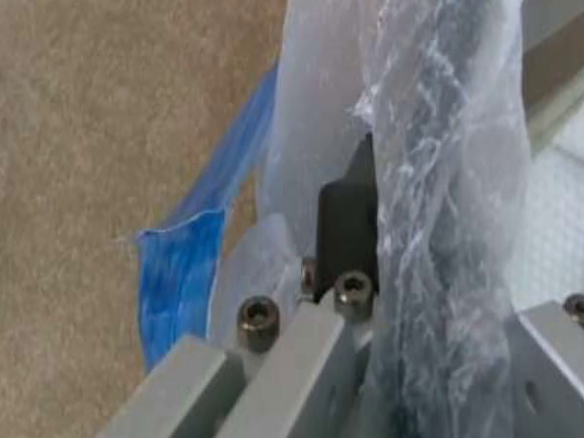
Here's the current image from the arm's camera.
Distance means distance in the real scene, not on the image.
The vector from the point at (427, 251) to the point at (550, 328) has a length of 25 millimetres.
The camera sees the point at (427, 251) at a depth of 96 millimetres.
The point at (444, 249) appears at a camera distance of 96 millimetres.
The distance from the camera to the point at (174, 416) is 76 millimetres.
The point at (572, 415) sits 73 millimetres from the camera.
